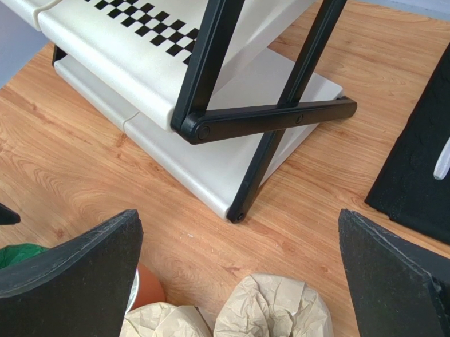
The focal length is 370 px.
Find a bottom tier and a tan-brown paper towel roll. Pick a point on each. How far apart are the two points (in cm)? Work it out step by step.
Bottom tier: pixel (208, 166), depth ~ 50.3 cm
Tan-brown paper towel roll: pixel (274, 333), depth ~ 32.3 cm
Offset across the image ~ 16.8 cm
Depth offset = 50.3 - 32.3 = 18.0 cm
Straight-line distance = sqrt(offset across the image**2 + depth offset**2) = sqrt(16.8**2 + 18.0**2) = 24.6 cm
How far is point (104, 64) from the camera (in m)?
0.335
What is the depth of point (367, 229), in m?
0.114
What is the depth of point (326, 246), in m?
0.446
